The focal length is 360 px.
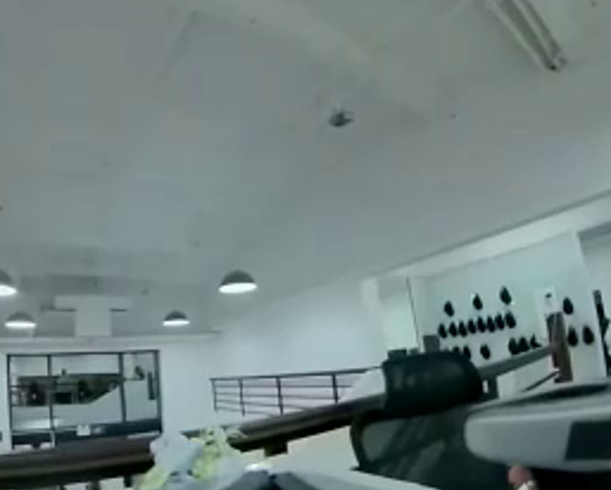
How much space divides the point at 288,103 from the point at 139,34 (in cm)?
152.4

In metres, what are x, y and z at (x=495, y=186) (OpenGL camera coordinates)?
(1.947, 0.628, -3.509)

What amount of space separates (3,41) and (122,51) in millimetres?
926

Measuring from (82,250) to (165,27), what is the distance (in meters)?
4.133

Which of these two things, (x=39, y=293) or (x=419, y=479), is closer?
(x=419, y=479)

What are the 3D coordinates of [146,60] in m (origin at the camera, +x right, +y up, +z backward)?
(-1.266, 1.542, -2.661)

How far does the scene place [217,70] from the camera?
9.632ft

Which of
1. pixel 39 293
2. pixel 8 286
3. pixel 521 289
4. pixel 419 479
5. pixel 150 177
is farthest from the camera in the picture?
pixel 39 293

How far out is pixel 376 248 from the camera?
4614mm

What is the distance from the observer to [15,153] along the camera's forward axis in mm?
3096

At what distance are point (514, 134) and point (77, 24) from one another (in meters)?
3.914

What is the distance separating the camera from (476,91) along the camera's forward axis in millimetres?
3603

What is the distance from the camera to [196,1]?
7.342ft

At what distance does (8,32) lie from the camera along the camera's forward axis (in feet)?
6.475

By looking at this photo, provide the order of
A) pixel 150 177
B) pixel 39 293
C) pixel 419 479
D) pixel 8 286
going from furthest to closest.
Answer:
pixel 39 293 > pixel 150 177 > pixel 8 286 > pixel 419 479

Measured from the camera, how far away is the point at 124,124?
3.271m

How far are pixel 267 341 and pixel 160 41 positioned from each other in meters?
5.250

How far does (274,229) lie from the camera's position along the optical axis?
233.88 inches

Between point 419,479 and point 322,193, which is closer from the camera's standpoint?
point 419,479

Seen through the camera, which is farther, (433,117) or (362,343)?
(362,343)

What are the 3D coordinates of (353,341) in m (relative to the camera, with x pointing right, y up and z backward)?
(0.727, -1.436, -5.228)

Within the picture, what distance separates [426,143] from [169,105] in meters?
2.786

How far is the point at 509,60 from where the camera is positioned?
10.497ft
